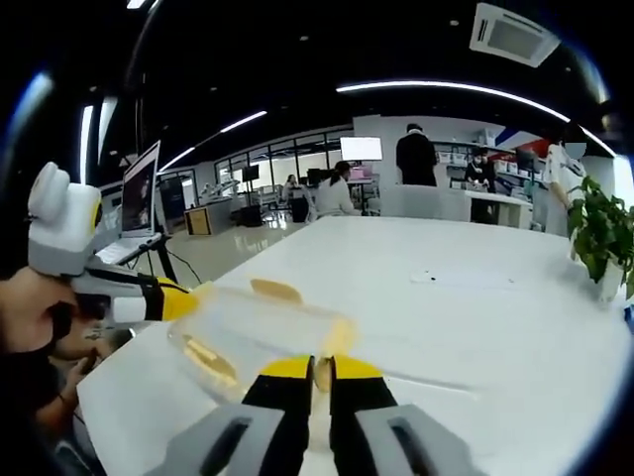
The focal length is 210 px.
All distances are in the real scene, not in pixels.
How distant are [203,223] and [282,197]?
1833mm

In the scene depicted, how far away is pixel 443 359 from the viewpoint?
20.4cm

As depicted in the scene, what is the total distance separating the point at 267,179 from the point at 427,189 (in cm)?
462.2

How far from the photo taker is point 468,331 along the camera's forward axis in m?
0.234

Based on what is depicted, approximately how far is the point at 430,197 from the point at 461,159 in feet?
11.836

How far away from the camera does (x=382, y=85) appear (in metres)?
2.386

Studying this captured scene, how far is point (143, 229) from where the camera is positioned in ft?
1.294

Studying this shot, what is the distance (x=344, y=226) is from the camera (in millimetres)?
876

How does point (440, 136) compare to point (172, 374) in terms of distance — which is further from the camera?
point (440, 136)

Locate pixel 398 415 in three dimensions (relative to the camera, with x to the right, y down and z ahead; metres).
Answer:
(0.027, 0.055, 0.051)

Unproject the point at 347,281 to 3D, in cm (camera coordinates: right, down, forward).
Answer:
(6.0, 5.9, 43.1)

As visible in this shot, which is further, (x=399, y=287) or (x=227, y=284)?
(x=227, y=284)

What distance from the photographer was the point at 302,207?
3860 mm

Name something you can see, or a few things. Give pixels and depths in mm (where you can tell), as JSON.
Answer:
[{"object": "container", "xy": [263, 332]}, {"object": "yellow latch", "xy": [339, 337]}, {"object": "potted plant", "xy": [599, 233]}, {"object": "stand", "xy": [167, 266], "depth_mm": 569}]

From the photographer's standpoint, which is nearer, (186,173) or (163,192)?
(163,192)

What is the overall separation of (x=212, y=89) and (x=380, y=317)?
346.9 centimetres

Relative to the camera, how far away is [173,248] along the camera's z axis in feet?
11.178

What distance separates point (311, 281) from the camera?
0.445m
